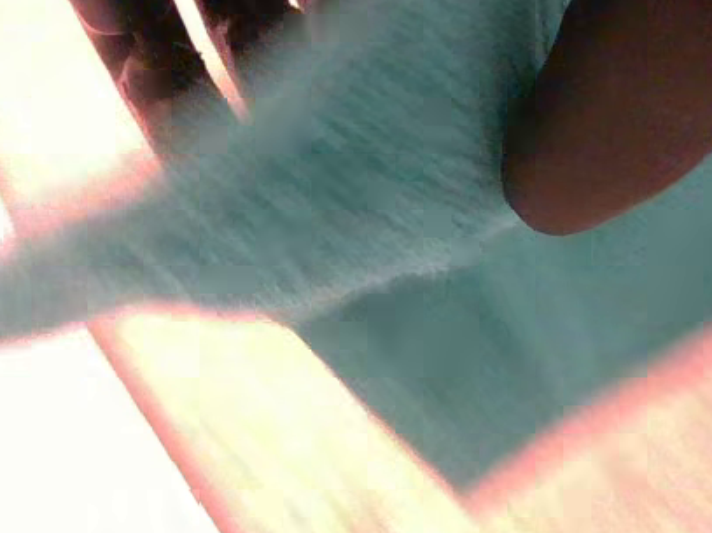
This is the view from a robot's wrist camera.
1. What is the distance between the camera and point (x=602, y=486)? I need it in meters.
0.533 meters.
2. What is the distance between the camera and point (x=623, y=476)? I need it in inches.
20.8 inches.
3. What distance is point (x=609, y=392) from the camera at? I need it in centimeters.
54.1 centimeters.
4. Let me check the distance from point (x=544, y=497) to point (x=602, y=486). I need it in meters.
0.047 meters.
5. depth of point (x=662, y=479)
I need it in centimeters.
52.1 centimeters.
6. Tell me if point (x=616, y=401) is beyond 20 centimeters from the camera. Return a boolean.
True
